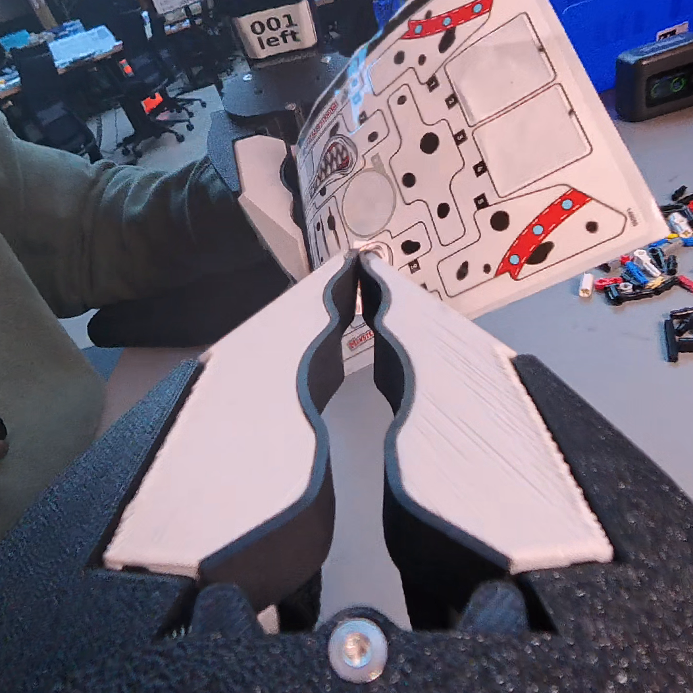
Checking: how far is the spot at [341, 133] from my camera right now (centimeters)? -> About 18.6 cm from the camera.
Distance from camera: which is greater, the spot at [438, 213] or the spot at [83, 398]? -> The spot at [83, 398] is further.
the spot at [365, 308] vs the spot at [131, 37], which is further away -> The spot at [131, 37], by depth.
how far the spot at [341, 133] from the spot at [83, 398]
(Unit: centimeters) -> Around 27.7 cm, point to point.
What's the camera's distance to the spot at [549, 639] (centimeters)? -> The spot at [549, 639] sits about 5.5 cm away.
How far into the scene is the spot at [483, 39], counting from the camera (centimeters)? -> The camera is 14.7 cm from the spot at [483, 39].
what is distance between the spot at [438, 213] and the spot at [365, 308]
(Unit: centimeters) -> Straight line: 4.9 cm.
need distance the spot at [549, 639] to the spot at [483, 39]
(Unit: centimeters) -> Best guess: 15.3 cm.
